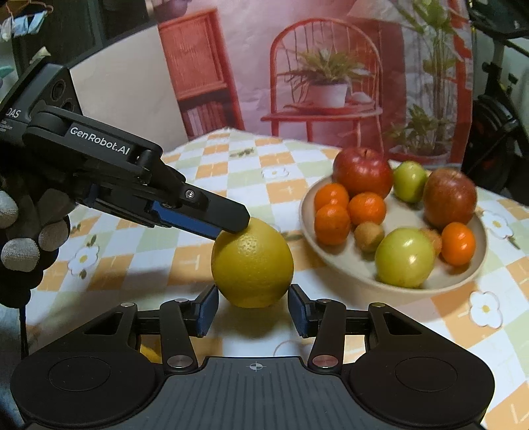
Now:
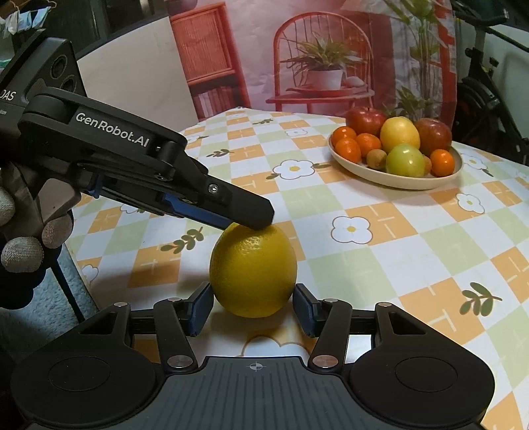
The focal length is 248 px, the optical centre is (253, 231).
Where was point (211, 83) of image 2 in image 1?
[201, 98]
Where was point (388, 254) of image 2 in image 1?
hidden
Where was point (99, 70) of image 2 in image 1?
[92, 78]
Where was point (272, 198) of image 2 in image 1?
hidden
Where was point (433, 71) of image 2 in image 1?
[448, 88]
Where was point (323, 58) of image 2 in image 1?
[326, 71]
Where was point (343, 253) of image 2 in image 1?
hidden
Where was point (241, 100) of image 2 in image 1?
[233, 117]
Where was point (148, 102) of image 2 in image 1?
[141, 114]
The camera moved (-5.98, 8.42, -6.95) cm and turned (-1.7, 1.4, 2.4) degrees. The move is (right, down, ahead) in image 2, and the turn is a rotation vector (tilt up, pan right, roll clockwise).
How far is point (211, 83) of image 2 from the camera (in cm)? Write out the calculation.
Match in image 1: (201, 98)
Lens distortion: too large to triangulate
Estimated depth ≈ 79.3 cm
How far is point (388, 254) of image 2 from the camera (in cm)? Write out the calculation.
Match in image 1: hidden, so can't triangulate
Estimated depth ≈ 18.2 cm
